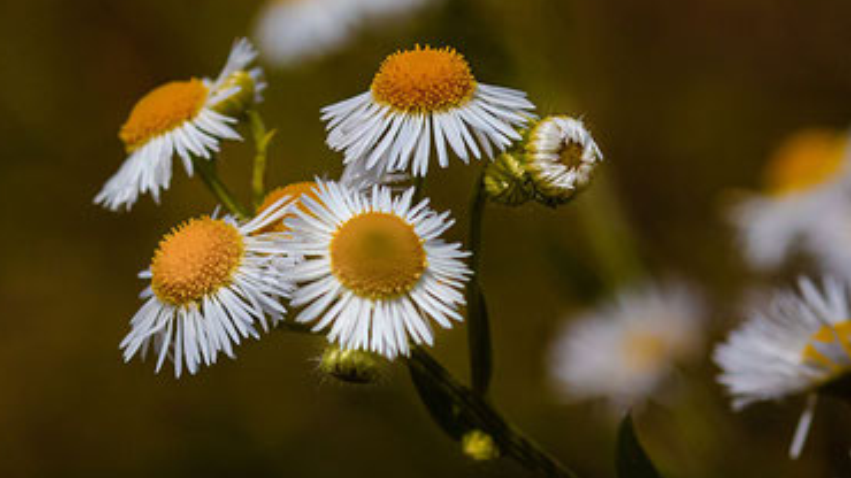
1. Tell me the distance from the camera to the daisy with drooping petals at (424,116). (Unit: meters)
0.11 m
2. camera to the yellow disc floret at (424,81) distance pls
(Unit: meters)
0.11 m
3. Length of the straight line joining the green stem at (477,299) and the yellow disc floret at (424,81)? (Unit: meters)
0.02 m
